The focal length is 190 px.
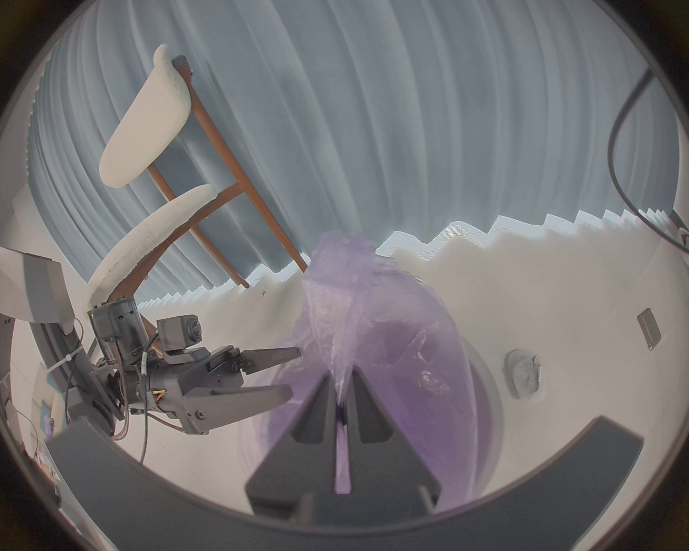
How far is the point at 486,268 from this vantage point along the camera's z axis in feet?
1.545

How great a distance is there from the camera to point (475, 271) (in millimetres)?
480

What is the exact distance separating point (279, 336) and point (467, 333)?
0.526 metres

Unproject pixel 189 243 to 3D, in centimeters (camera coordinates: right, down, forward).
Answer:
(-65.4, -13.4, 64.4)

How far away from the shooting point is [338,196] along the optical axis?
0.501 meters

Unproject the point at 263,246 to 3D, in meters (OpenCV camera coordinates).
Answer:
(-0.306, -0.111, 0.665)

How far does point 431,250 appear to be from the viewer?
1.963ft

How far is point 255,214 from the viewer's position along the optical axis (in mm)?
577

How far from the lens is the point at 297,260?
24.76 inches

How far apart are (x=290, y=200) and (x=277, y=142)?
0.545ft

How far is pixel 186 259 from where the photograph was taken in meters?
0.704

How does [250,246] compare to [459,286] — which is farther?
[250,246]

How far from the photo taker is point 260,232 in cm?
62.7

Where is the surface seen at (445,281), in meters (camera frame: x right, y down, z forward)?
(0.288, 0.016, 0.496)

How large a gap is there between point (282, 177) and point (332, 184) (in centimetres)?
14.1

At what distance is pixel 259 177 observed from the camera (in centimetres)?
46.9

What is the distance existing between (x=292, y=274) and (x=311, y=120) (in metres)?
0.563

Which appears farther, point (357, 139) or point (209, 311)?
point (209, 311)

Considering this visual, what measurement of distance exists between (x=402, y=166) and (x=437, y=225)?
0.217 meters

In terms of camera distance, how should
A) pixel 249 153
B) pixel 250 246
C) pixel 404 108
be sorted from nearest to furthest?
pixel 404 108 → pixel 249 153 → pixel 250 246

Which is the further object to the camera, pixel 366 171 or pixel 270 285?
pixel 270 285

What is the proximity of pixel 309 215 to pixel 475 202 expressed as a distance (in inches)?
20.85

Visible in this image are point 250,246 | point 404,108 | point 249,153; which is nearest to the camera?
point 404,108
